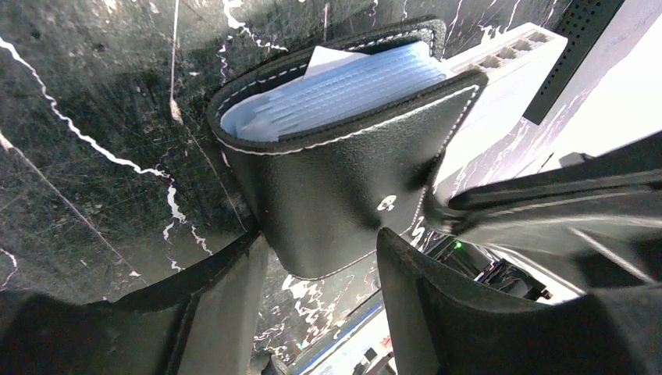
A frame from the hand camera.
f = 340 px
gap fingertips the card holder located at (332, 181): 5.5 cm
